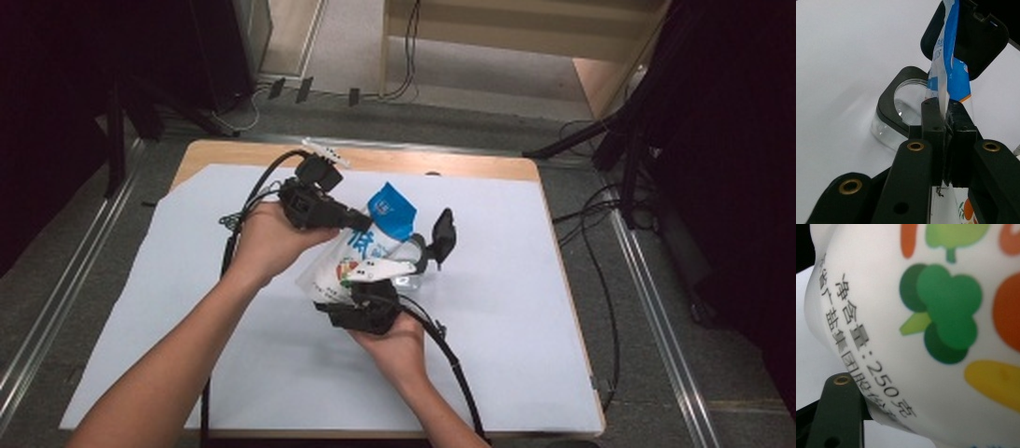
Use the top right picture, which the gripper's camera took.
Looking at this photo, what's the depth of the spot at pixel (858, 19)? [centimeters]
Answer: approximately 34.2 cm
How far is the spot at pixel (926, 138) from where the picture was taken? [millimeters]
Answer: approximately 82 mm
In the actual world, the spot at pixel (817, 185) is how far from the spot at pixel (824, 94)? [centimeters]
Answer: approximately 11.4 cm
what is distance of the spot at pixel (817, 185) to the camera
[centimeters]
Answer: approximately 23.1 cm
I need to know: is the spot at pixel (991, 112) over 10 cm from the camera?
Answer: yes
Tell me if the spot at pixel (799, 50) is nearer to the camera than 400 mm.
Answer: yes
